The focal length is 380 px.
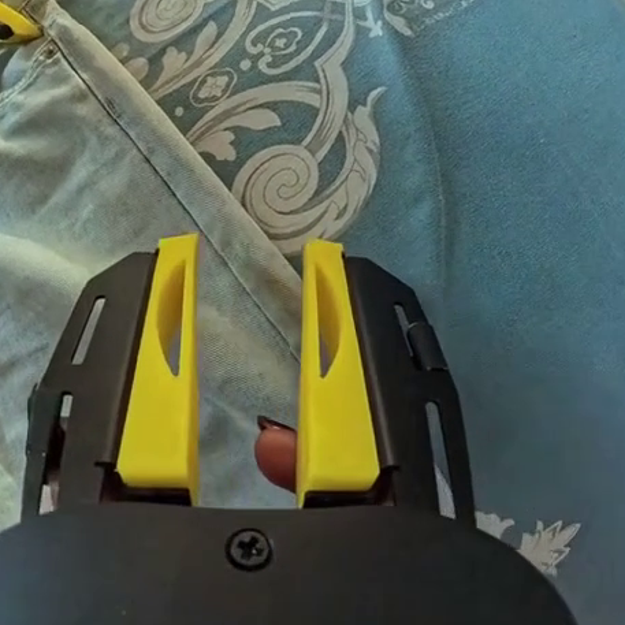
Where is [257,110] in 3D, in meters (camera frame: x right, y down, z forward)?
(-0.037, -0.150, 0.258)

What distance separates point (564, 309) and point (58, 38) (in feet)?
1.626

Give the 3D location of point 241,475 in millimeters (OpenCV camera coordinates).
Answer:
(-48, 121, 270)

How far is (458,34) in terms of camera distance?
247 mm

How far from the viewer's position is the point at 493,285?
25.8 centimetres

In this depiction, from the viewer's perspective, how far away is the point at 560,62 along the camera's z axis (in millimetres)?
245

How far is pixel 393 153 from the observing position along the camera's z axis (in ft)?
0.837

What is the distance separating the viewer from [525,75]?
0.247m

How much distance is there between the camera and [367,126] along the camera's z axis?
25.5 centimetres

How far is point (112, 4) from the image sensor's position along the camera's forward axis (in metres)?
0.256

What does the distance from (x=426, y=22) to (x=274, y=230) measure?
0.210 metres

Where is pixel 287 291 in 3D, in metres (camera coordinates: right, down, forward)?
(-0.016, -0.014, 0.262)

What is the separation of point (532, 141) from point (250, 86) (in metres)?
0.220

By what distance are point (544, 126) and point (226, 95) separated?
250 mm

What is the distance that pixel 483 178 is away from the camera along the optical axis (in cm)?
25.4

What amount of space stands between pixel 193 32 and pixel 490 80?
0.808 ft

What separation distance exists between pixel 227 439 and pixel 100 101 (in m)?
0.295

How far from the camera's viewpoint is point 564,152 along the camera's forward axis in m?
0.250
